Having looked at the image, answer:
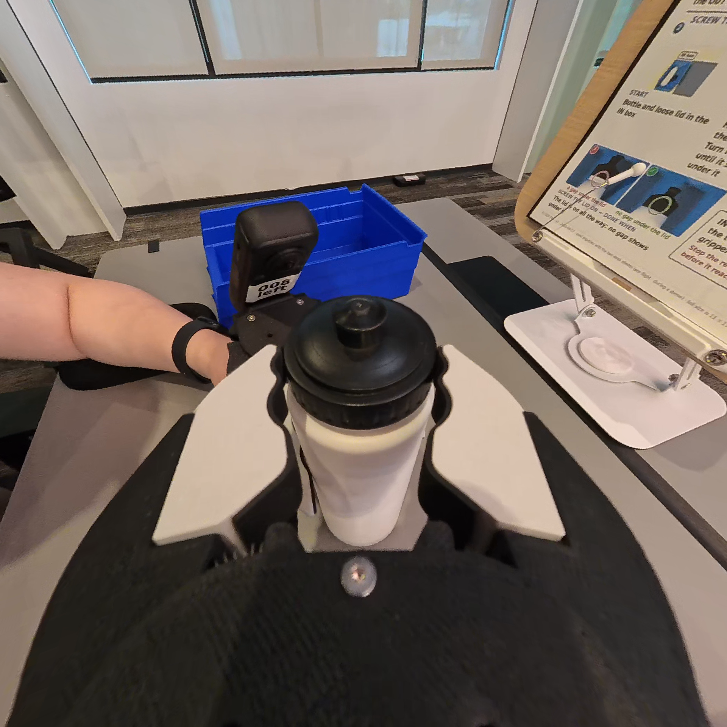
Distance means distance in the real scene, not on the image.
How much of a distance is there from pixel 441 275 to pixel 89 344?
498 mm

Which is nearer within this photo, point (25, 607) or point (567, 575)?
point (567, 575)

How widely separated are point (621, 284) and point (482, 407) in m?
0.294

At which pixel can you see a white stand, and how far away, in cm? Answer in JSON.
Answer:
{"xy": [613, 377], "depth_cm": 37.5}

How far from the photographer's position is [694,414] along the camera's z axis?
0.347 metres

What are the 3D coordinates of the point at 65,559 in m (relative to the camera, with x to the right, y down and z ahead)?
(-0.252, 0.166, 0.258)

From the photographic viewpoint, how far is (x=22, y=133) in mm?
1755

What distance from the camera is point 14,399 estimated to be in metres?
0.485

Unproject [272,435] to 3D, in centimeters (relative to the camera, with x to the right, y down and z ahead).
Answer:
(-2.4, 1.9, 8.2)

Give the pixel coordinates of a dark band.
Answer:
[180,350]

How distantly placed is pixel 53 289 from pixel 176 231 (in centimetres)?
231.9

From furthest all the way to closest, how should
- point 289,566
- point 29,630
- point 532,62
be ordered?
point 532,62, point 29,630, point 289,566

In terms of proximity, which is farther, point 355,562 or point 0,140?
point 0,140

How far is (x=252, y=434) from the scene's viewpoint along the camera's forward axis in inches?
3.26

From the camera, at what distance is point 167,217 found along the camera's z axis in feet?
7.718

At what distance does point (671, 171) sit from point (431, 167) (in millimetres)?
3198

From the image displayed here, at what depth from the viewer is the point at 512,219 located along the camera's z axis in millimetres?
2358

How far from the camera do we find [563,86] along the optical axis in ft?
8.479

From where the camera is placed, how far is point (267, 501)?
68 millimetres
